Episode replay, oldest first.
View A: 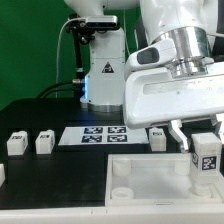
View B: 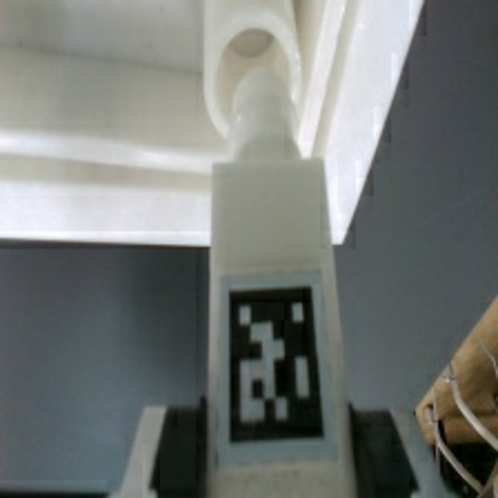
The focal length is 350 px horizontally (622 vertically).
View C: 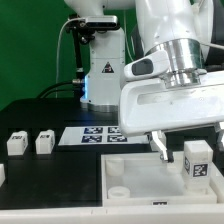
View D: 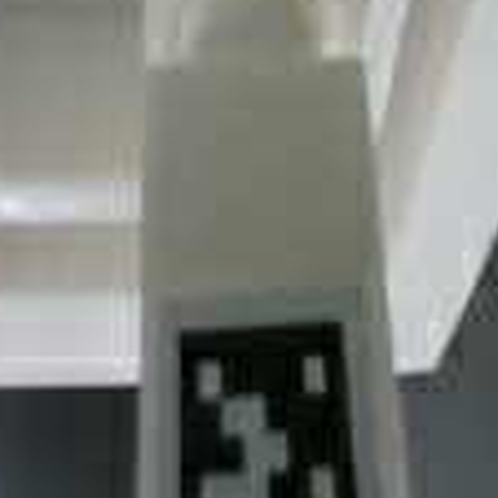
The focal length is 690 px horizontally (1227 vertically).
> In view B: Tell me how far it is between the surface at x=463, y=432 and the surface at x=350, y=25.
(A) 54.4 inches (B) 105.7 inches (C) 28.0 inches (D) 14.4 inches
(B) 105.7 inches
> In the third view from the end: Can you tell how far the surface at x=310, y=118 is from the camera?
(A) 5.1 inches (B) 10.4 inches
(A) 5.1 inches
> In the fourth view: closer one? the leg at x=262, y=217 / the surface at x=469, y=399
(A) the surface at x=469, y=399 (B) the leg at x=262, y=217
(B) the leg at x=262, y=217
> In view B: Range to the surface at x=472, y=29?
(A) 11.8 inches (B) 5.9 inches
(B) 5.9 inches
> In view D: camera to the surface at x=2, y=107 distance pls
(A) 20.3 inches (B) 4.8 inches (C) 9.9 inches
(B) 4.8 inches
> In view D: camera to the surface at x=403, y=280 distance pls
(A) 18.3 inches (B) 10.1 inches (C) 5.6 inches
(C) 5.6 inches
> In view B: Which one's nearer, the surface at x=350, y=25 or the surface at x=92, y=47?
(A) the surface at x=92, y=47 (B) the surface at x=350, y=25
(B) the surface at x=350, y=25
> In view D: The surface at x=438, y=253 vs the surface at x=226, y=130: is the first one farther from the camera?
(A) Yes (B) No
(A) Yes
